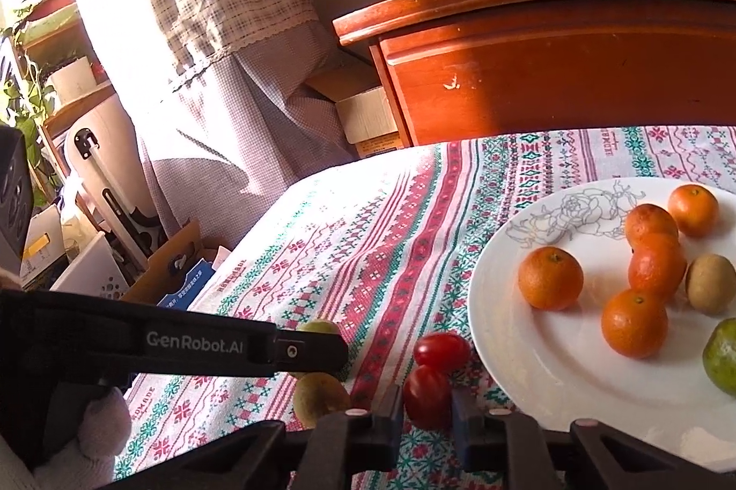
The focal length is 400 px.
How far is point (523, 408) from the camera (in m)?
0.141
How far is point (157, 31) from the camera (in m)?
0.366
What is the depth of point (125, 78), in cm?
42.6
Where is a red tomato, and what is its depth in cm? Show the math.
Pixel: (441, 351)
Opposite edges: (417, 342), (468, 361)
Span in the image = sqrt((468 - 417)^2 + (361 - 342)^2) = 54 px
True span ≈ 2.5 cm
Depth = focal length * true span / span in the image = 400 * 2.5 / 54 = 18.5 cm
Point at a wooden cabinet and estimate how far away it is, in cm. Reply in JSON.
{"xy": [590, 79], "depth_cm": 28.8}
